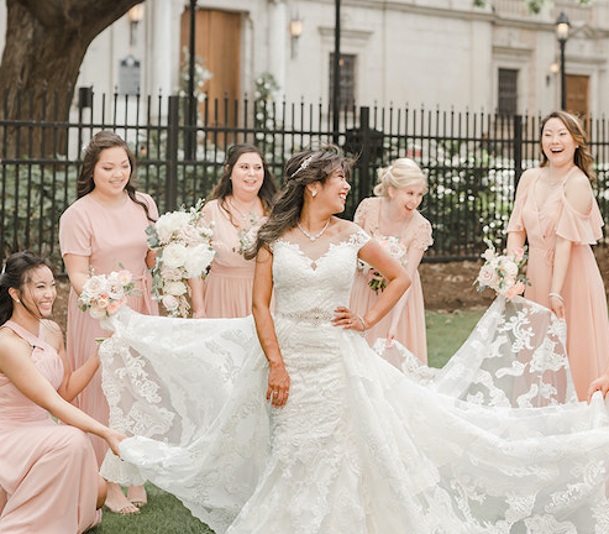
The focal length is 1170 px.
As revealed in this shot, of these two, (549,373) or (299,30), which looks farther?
(299,30)

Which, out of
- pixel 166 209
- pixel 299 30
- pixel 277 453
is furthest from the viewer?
pixel 299 30

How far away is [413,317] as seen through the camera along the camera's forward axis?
24.3 feet

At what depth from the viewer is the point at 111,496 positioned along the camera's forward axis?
651cm

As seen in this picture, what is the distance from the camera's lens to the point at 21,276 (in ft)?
19.2

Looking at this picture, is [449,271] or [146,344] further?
[449,271]

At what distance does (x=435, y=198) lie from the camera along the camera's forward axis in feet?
53.4

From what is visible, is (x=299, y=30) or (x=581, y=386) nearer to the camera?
(x=581, y=386)

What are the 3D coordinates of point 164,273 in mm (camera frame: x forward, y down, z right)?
(6408, 37, -760)

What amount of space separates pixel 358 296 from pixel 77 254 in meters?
2.01

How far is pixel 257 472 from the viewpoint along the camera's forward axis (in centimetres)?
544

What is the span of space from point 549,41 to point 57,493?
3678 cm

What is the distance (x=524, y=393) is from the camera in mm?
6673

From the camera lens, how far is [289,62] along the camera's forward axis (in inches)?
1261

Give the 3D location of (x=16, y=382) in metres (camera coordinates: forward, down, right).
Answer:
(5.79, 0.57, -1.42)

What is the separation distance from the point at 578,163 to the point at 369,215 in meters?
1.34

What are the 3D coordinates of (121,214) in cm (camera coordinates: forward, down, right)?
(657, -29, -102)

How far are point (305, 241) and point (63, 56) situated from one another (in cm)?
1059

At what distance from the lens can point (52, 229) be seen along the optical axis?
12.6 metres

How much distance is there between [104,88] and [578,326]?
20892mm

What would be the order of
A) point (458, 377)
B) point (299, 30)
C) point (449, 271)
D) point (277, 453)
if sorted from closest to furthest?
1. point (277, 453)
2. point (458, 377)
3. point (449, 271)
4. point (299, 30)

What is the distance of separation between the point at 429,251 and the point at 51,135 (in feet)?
17.8

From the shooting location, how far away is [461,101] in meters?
36.9
